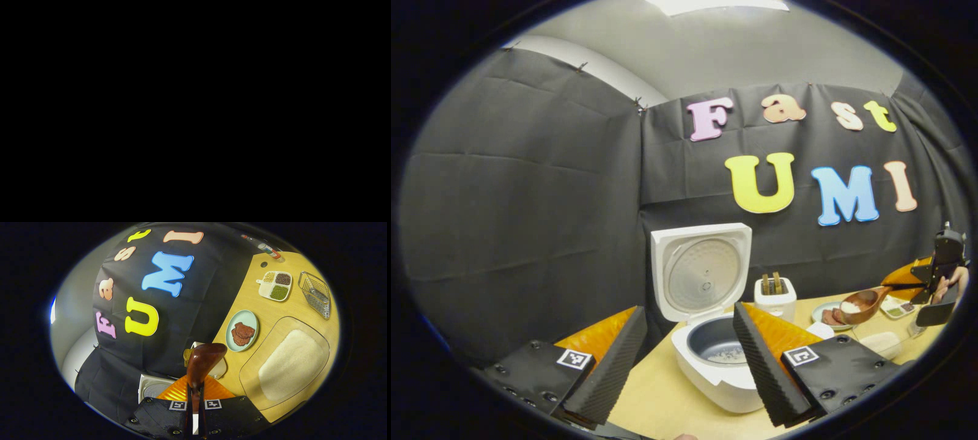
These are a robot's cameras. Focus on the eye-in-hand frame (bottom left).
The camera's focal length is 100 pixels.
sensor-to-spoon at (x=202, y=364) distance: 0.081 m
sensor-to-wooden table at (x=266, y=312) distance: 0.294 m
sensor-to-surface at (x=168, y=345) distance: 0.770 m
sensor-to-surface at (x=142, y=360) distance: 0.826 m
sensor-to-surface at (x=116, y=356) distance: 0.809 m
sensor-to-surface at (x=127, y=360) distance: 0.829 m
